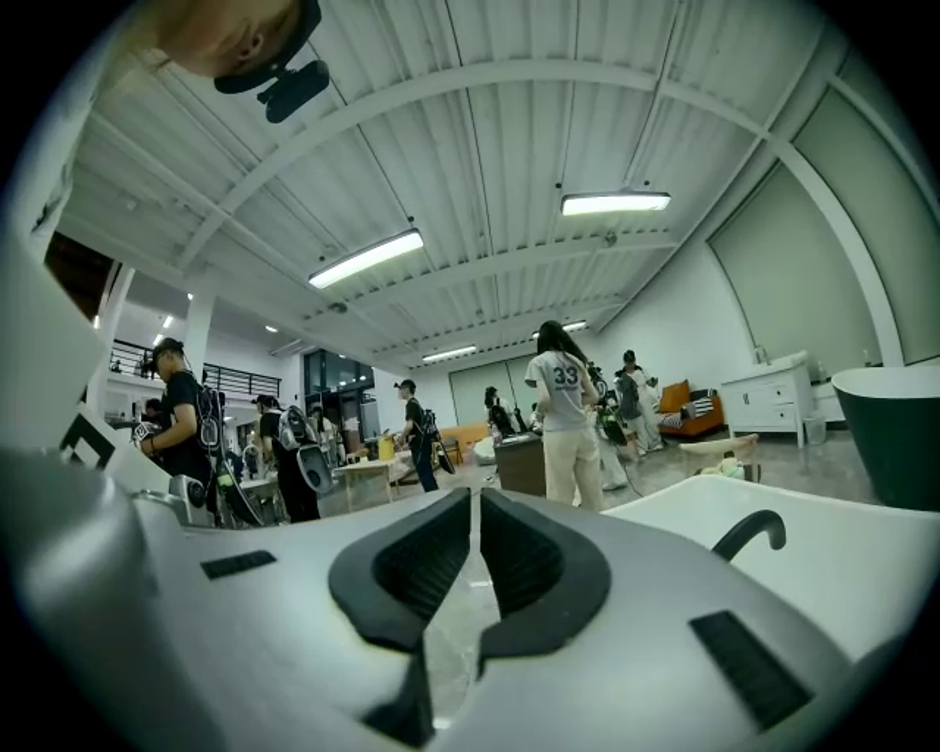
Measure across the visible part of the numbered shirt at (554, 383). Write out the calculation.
Actual size ≈ 47.9 cm
Opposite edges: (546, 351), (567, 429)
Apparent size = sqrt((567 - 546)^2 + (429 - 351)^2) = 81 px
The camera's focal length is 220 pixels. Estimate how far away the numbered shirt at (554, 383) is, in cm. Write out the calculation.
Depth = focal length * actual size / apparent size = 220 * 47.9 / 81 = 130.1 cm
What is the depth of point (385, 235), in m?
1.923
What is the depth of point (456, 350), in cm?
467.5
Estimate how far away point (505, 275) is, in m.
3.051
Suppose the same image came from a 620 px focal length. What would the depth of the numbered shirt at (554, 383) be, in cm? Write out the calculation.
Depth = focal length * actual size / apparent size = 620 * 47.9 / 81 = 366.6 cm
